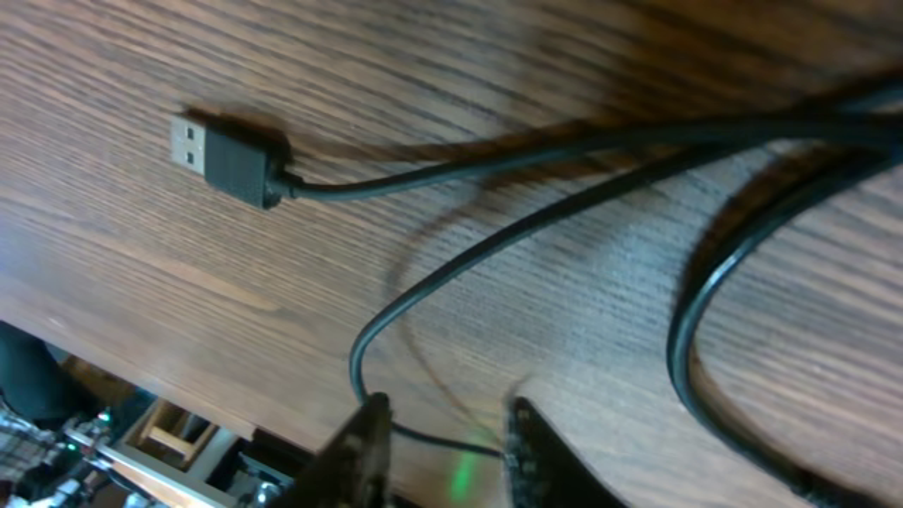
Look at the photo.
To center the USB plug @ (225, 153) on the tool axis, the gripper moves 5 cm left and 5 cm up.
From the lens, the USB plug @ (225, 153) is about 11 cm away.
